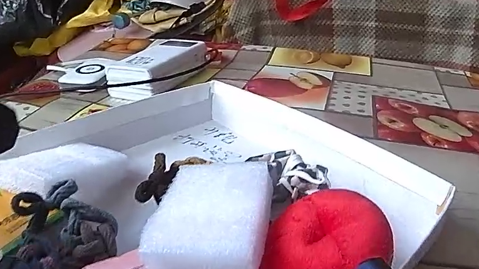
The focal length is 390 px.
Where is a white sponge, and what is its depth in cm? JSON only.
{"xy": [205, 236], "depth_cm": 16.1}
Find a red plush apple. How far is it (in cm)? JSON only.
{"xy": [327, 233], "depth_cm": 16.5}
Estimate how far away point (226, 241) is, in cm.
15.5
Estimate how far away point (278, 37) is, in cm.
73.2
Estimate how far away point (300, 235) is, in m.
0.166
